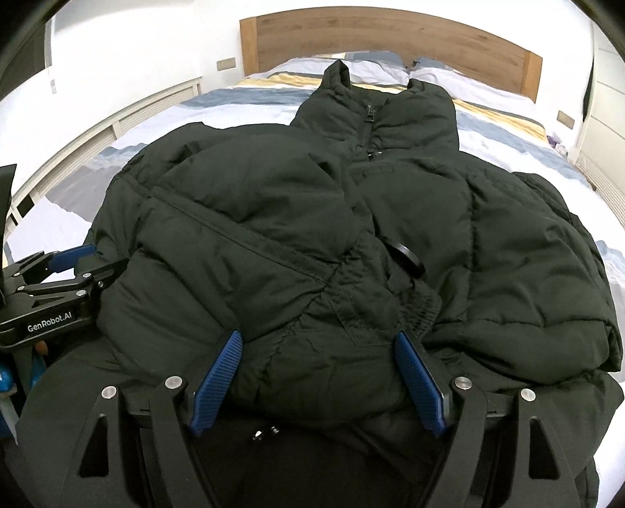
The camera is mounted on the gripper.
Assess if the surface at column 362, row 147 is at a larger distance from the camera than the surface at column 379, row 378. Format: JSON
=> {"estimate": true}
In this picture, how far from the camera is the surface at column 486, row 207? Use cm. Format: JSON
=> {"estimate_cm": 11.3}
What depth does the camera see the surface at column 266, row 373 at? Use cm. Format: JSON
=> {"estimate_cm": 9.1}
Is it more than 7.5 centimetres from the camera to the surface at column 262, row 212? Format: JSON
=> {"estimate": true}
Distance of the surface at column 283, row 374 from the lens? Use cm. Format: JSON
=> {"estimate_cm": 8.9}
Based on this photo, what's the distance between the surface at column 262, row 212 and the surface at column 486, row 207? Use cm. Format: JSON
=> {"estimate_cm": 12.5}
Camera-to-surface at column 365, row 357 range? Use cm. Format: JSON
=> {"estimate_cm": 9.4}
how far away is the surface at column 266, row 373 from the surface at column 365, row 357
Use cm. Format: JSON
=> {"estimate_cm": 4.2}
